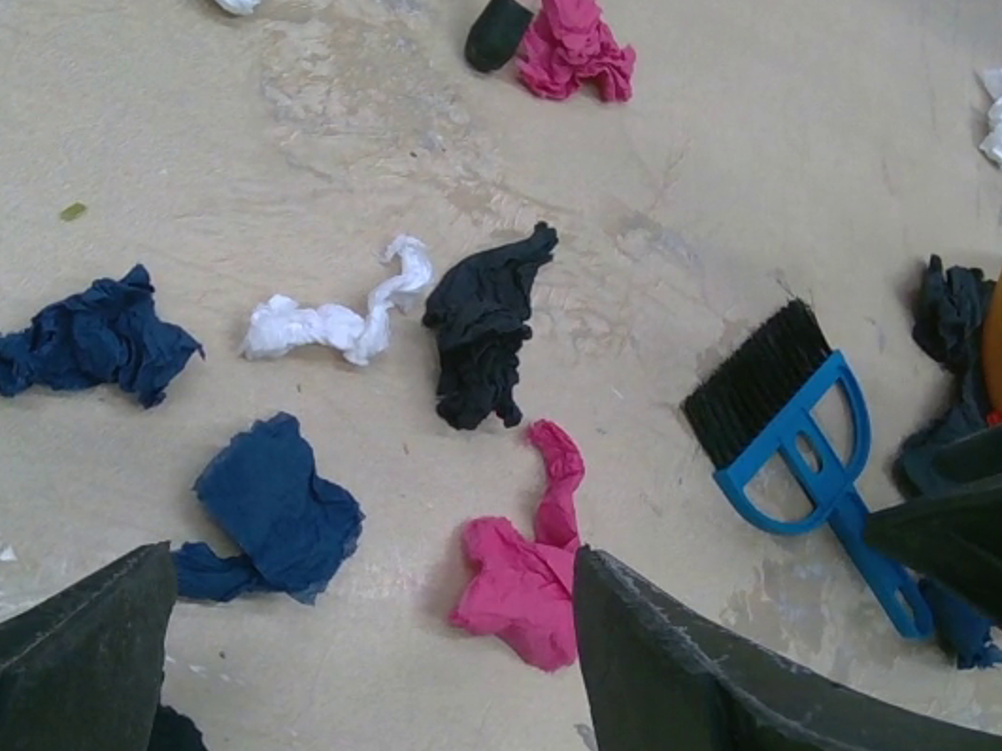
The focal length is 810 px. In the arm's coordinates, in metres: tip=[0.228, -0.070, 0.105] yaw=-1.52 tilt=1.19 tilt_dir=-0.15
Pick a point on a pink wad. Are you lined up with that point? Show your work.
Pink wad: pixel (517, 606)
Where the gripper would land if it went straight down: (236, 605)
Error right in the picture ~ 0.085 m
Error up in the picture ~ 0.002 m
Picture right, in the arm's axes = (cos(yaw), sin(yaw)) = (cos(-1.52), sin(-1.52)) = (0.051, -0.999)
Picture up, in the arm's axes = (-sin(yaw), cos(yaw)) = (0.999, 0.051)
Move = error right * picture right + error up * picture up = 0.085 * (0.051, -0.999) + 0.002 * (0.999, 0.051) = (0.006, -0.085) m
Goal = tip + move = (0.228, -0.070) + (0.006, -0.085) = (0.234, -0.155) m
Distance to move = sqrt(0.006**2 + (-0.085)**2) = 0.085 m
Lined up (within 0.02 m)? 0.085 >= 0.02, so no
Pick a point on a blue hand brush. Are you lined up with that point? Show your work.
Blue hand brush: pixel (751, 404)
Where the gripper would land if it went straight down: (236, 605)
Error right in the picture ~ 0.216 m
Error up in the picture ~ 0.092 m
Picture right, in the arm's axes = (cos(yaw), sin(yaw)) = (cos(-1.52), sin(-1.52)) = (0.051, -0.999)
Picture up, in the arm's axes = (-sin(yaw), cos(yaw)) = (0.999, 0.051)
Move = error right * picture right + error up * picture up = 0.216 * (0.051, -0.999) + 0.092 * (0.999, 0.051) = (0.103, -0.211) m
Goal = tip + move = (0.228, -0.070) + (0.103, -0.211) = (0.331, -0.281) m
Distance to move = sqrt(0.103**2 + (-0.211)**2) = 0.235 m
Lined up (within 0.02 m)? 0.235 >= 0.02, so no
